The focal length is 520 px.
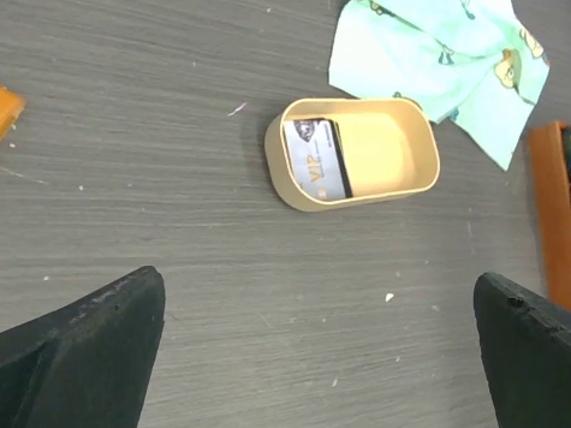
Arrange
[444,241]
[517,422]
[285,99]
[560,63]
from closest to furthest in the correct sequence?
[517,422], [285,99], [444,241], [560,63]

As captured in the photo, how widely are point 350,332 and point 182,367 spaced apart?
0.165 meters

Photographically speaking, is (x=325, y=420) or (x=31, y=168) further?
(x=325, y=420)

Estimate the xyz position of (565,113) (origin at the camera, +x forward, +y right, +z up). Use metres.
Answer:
(0.763, 0.430, 0.154)

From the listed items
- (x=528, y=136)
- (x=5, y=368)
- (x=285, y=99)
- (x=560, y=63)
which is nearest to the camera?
(x=5, y=368)

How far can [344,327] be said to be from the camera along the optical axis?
19.56 inches

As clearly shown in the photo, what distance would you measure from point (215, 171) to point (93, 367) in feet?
1.214

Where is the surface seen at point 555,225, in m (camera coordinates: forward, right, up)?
(0.649, 0.352, -0.015)

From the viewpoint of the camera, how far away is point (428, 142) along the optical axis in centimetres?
55.2

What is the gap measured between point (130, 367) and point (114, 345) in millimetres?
11

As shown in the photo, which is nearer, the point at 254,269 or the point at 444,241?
the point at 254,269

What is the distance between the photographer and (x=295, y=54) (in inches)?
21.15

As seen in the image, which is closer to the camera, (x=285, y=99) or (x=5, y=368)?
(x=5, y=368)

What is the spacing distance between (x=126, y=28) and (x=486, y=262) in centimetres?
46.2

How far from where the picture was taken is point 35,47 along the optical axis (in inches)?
16.53

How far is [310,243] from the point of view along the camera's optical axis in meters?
0.499

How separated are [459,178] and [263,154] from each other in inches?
10.32

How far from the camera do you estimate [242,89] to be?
49.8cm

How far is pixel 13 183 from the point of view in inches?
15.42

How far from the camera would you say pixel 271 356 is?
1.496 feet

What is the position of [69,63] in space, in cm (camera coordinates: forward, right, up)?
(42.9, -17.2, 12.1)

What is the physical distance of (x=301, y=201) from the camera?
47.2cm

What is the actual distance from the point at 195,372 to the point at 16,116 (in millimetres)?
236
